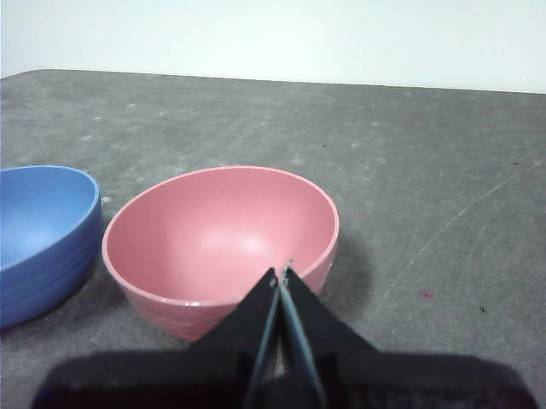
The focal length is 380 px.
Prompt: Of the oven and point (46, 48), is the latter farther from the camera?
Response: I'd need a view that shows the oven, and this one doesn't.

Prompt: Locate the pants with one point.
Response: I don't see any pants in this image.

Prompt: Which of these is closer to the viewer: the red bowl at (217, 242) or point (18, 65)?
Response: the red bowl at (217, 242)

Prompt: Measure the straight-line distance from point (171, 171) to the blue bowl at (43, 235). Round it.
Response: about 0.17 meters

